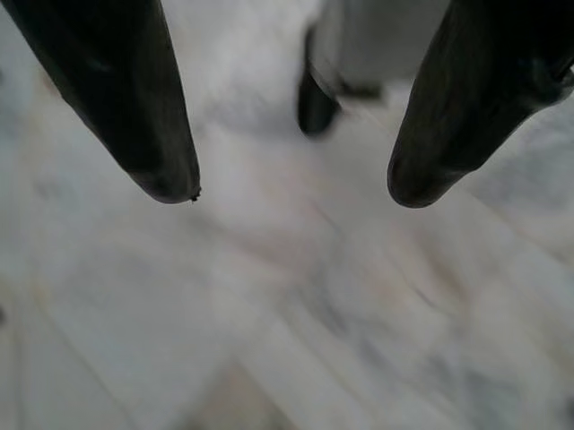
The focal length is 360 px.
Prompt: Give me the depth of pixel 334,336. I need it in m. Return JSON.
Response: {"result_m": 0.647}

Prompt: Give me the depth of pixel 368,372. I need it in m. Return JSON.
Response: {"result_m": 0.658}

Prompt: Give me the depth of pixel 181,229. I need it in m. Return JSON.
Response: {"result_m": 0.627}

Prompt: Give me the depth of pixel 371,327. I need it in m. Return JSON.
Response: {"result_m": 0.648}

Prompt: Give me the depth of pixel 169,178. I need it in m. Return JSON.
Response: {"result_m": 0.084}

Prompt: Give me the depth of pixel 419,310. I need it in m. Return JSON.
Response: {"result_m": 0.652}

